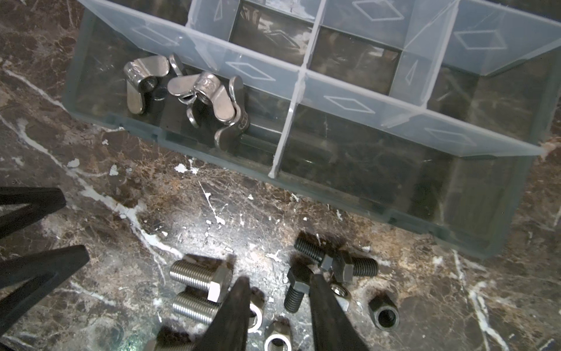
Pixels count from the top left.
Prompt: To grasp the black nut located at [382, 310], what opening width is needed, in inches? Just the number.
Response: 0.9

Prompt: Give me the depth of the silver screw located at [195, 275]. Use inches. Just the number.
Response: 6.5

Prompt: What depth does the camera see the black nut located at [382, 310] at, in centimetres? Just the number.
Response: 16.9

